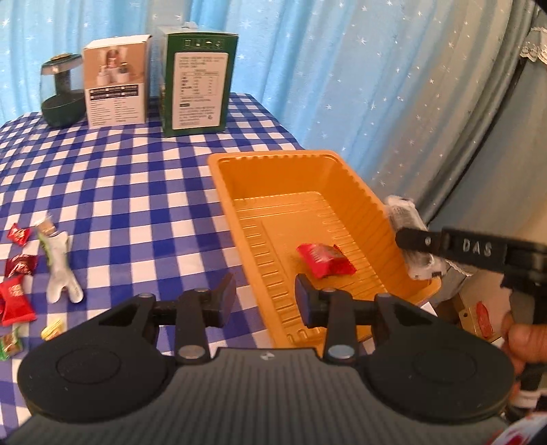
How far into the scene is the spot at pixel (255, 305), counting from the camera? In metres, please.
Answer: ~0.263 metres.
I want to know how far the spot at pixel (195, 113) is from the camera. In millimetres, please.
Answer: ~441 millimetres.
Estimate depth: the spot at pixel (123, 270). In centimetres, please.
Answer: ~25.2 centimetres.
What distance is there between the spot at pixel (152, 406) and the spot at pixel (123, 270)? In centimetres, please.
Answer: ~25.5 centimetres.
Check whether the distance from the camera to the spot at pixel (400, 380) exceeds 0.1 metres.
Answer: No.
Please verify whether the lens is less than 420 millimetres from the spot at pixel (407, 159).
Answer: No.
